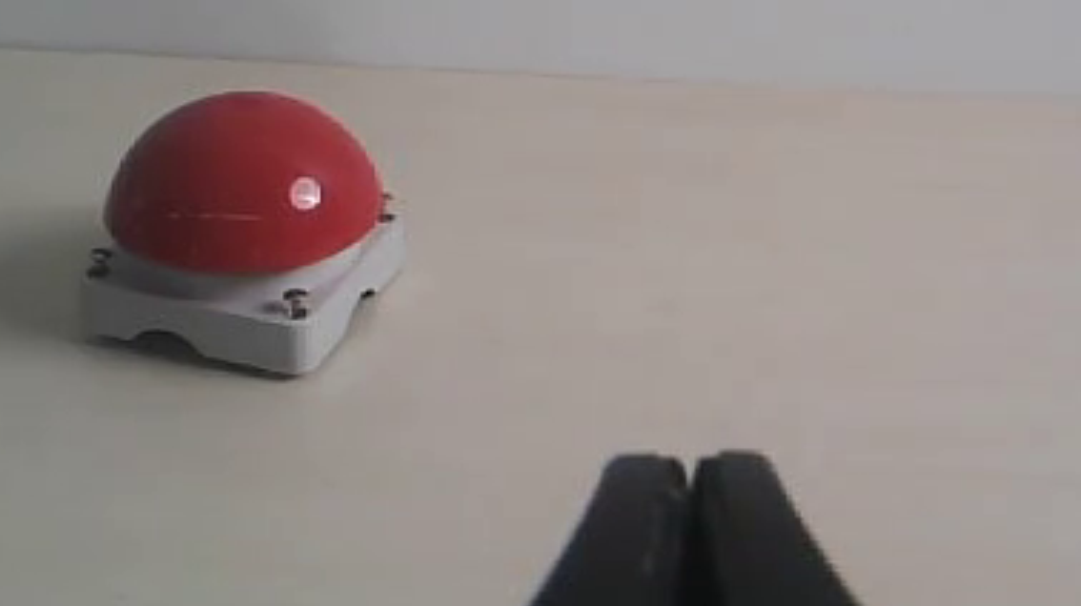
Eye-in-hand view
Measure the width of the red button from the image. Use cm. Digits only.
8.4

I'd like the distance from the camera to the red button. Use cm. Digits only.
45.7

